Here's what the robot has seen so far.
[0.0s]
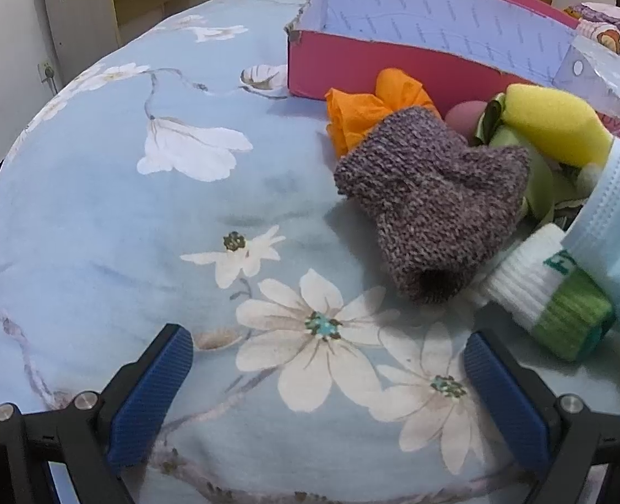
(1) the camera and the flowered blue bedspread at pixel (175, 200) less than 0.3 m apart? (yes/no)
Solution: Yes.
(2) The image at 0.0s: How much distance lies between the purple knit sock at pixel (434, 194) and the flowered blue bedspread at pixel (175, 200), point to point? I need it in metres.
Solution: 0.110 m.
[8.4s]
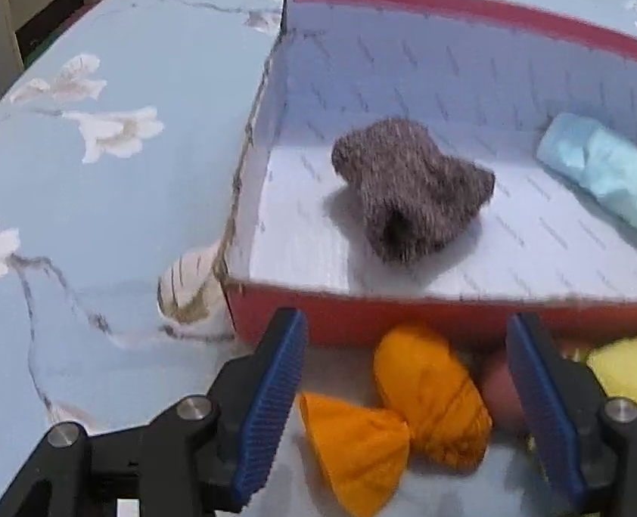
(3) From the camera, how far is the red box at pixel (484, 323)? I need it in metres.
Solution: 0.162 m.
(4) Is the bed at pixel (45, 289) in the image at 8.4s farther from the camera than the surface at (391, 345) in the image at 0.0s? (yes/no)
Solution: Yes.
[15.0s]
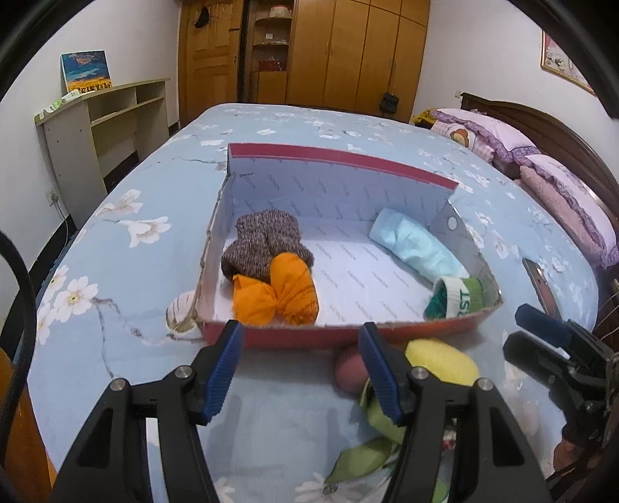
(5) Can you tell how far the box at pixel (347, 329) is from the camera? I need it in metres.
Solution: 0.145 m.
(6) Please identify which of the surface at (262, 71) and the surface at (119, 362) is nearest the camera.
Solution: The surface at (119, 362).
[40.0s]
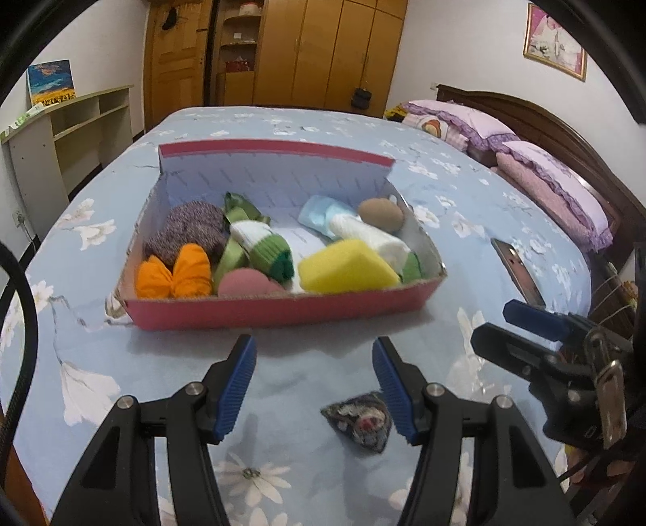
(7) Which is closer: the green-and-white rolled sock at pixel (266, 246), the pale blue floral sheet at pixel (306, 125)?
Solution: The green-and-white rolled sock.
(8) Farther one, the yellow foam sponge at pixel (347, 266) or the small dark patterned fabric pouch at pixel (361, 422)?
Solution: The yellow foam sponge.
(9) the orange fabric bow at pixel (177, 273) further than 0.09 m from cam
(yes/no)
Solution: Yes.
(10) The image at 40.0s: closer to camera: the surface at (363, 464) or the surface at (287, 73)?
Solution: The surface at (363, 464).
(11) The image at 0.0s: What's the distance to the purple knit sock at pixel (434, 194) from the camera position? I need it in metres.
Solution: 0.108 m.
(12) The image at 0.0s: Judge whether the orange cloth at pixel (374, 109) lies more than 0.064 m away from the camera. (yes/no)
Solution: Yes.
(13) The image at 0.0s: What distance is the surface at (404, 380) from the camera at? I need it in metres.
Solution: 0.098 m.
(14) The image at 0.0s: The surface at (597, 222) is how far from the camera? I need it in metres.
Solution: 0.081 m.
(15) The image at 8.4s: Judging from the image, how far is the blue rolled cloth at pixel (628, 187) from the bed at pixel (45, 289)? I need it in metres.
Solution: 0.318 m.
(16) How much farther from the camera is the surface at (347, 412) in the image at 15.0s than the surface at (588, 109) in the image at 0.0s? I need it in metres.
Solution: 0.039 m.
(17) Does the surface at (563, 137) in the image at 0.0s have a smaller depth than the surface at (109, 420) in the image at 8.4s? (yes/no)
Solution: Yes.
